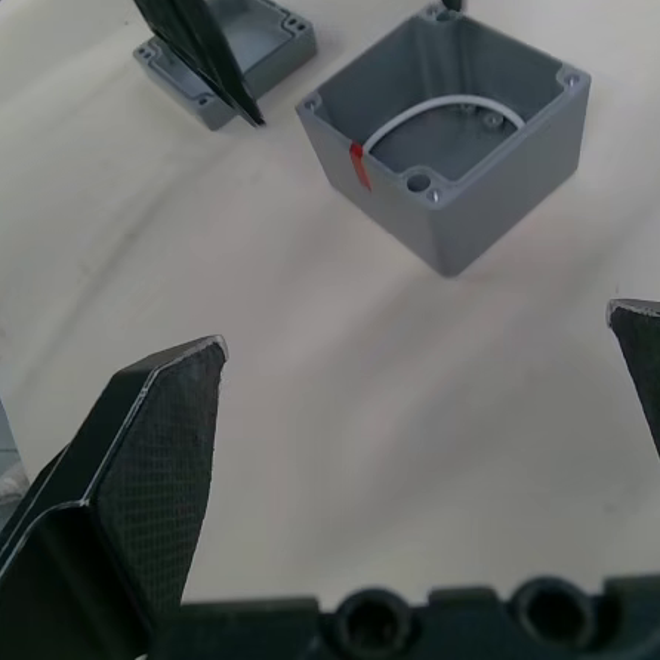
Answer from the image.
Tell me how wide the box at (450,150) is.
approx. 82 millimeters

